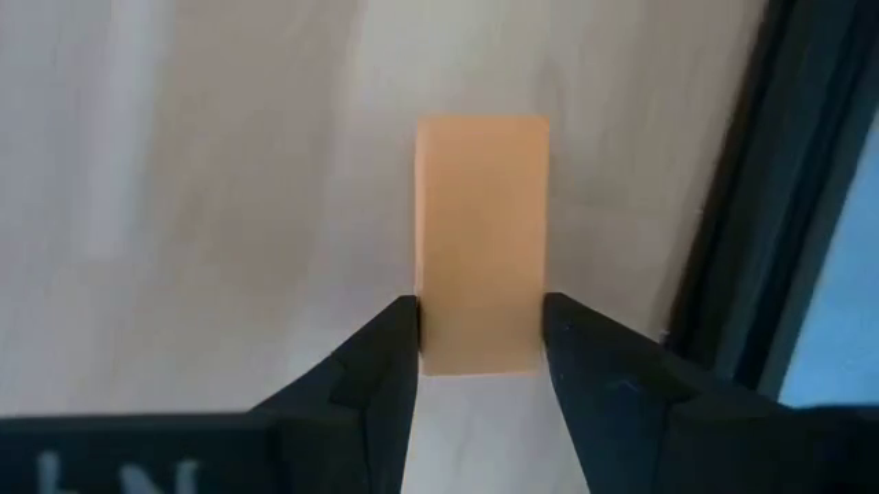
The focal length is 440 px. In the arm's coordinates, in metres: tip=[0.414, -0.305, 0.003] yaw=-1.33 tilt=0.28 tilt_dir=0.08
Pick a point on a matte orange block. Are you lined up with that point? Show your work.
Matte orange block: at (480, 261)
Where the gripper would land: (481, 321)
Gap right in the image ≈ -0.002 m
Gap up in the image ≈ 0.016 m
Image right, in the arm's axes = (cos(yaw), sin(yaw)) = (cos(-1.33), sin(-1.33)) = (0.238, -0.971)
Image up, in the arm's axes = (-sin(yaw), cos(yaw)) = (0.971, 0.238)
Move = gap right · image right + gap up · image up = -0.002 · (0.238, -0.971) + 0.016 · (0.971, 0.238) = (0.015, 0.006) m
New position = tip + move = (0.414, -0.305) + (0.015, 0.006) = (0.429, -0.299) m
Distance to move = √(0.015² + 0.006²) = 0.016 m
Lined up (within 0.02 m)? 0.016 < 0.02, so yes
